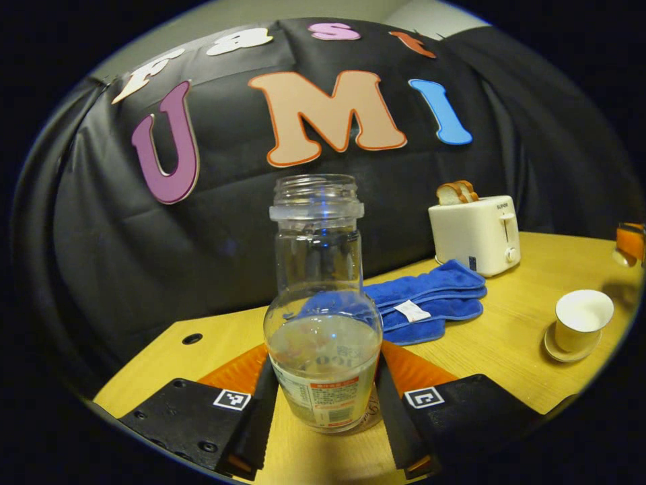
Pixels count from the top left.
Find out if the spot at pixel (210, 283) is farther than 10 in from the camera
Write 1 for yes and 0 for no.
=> 1
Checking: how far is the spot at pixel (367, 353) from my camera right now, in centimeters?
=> Roughly 8.7 cm.
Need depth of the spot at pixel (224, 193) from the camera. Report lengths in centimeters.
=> Somewhere near 44.5 cm.
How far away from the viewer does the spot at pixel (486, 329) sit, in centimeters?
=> 19.7 cm from the camera.
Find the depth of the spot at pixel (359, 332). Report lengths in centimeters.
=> Roughly 8.8 cm from the viewpoint.
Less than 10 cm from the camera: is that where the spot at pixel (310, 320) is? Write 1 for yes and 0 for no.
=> 1
